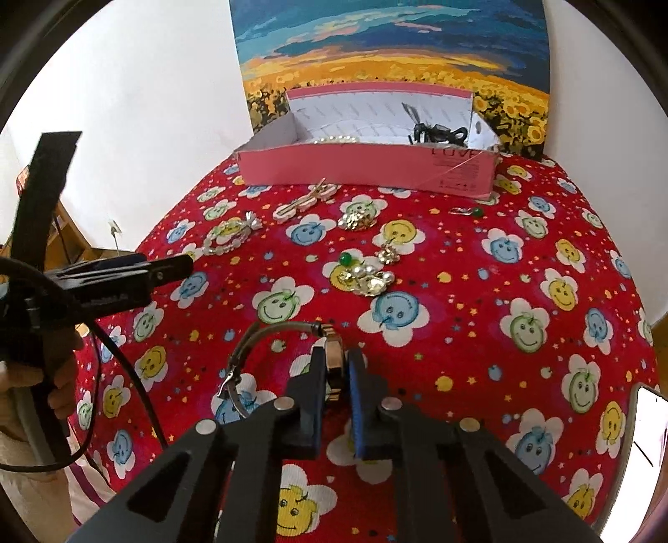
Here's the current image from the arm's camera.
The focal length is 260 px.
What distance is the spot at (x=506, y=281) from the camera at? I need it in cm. about 15.0 cm
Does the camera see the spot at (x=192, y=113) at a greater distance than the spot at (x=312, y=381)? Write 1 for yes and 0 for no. 1
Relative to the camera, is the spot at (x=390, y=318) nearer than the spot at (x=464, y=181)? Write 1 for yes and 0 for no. 1
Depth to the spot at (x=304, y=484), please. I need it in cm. about 9.4 cm
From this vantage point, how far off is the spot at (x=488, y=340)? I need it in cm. about 12.6 cm
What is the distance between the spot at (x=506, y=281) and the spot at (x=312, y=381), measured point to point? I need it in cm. about 14.8 cm
